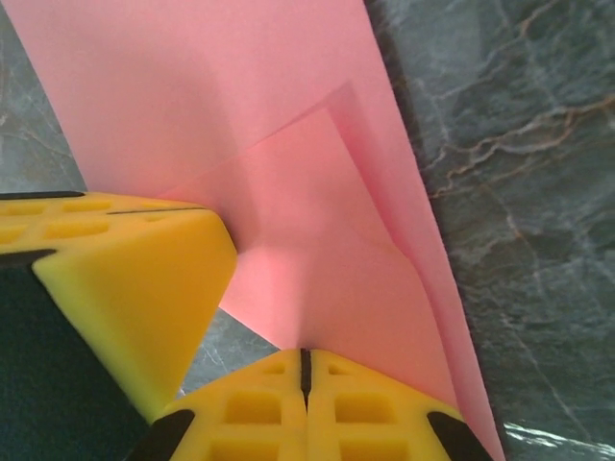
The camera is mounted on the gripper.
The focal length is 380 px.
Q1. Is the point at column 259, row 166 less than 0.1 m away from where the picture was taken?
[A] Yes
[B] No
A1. [A]

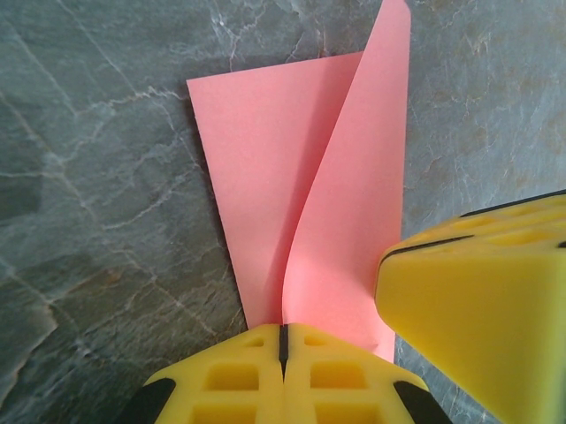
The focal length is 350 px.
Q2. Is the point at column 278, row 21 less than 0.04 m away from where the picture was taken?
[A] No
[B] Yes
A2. [A]

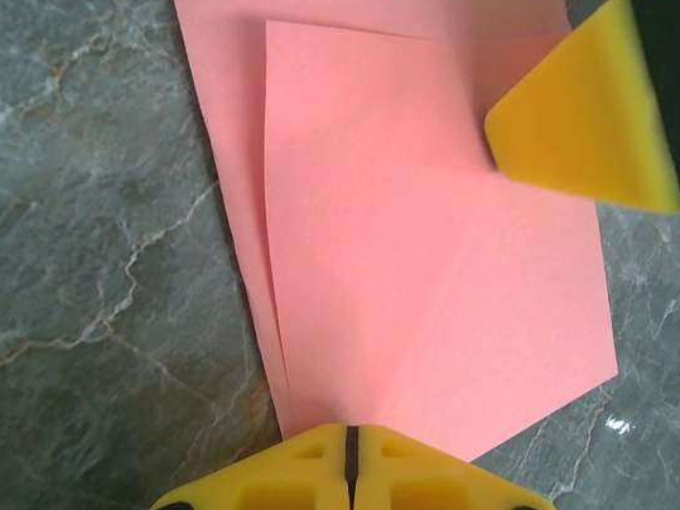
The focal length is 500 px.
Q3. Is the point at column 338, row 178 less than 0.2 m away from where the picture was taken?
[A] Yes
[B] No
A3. [A]

